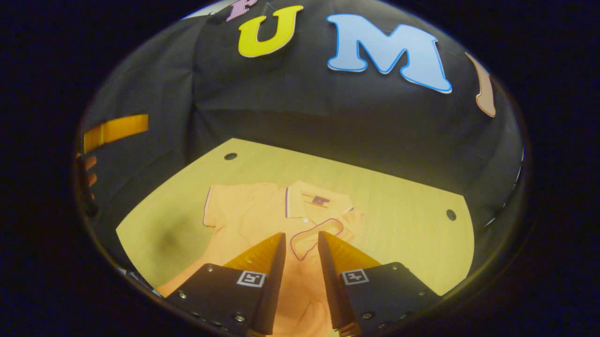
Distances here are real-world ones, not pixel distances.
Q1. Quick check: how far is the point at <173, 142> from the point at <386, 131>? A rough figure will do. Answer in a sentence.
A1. From the point at <173, 142> to the point at <386, 131> it is 121 cm.

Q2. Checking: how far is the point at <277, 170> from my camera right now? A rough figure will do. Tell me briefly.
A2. The depth of the point at <277, 170> is 53 cm.

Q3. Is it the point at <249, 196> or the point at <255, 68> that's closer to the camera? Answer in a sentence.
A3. Between the point at <255, 68> and the point at <249, 196>, the nearer to the camera turns out to be the point at <249, 196>.

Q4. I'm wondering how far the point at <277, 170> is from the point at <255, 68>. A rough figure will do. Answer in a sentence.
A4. As the crow flies, the point at <255, 68> to the point at <277, 170> is 51 cm.

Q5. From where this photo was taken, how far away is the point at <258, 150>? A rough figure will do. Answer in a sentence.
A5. From the lens, the point at <258, 150> is about 65 cm away.

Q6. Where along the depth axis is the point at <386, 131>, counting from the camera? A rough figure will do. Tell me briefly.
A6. The point at <386, 131> is at a depth of 46 cm.

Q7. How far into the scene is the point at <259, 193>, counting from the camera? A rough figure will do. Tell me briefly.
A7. The depth of the point at <259, 193> is 40 cm.

